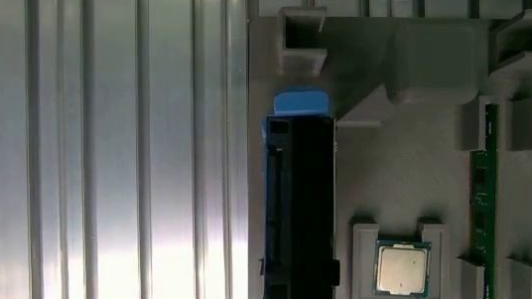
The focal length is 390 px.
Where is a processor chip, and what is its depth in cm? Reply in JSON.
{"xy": [403, 269], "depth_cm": 26.2}
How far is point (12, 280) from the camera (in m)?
0.285
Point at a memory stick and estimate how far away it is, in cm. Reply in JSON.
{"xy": [480, 227], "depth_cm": 26.2}
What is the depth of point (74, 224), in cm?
28.5
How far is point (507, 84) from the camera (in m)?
0.276
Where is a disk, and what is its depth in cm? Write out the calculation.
Position in the image: (300, 217)
Edges: (264, 248), (332, 250)
Size in the image = sqrt((332 - 264)^2 + (250 - 248)^2) = 68 px
Actual size ≈ 2.2 cm
Distance from the camera = focal length * actual size / size in the image = 390 * 2.2 / 68 = 12.6 cm
